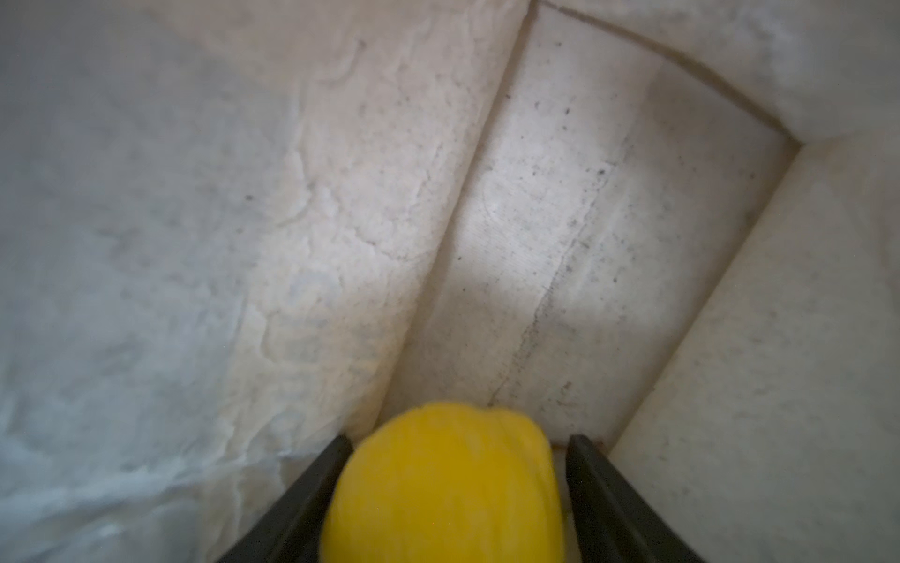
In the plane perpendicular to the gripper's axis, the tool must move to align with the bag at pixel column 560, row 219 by 3.3 cm right and 5.7 cm up.
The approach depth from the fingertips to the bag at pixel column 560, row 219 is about 3.5 cm.
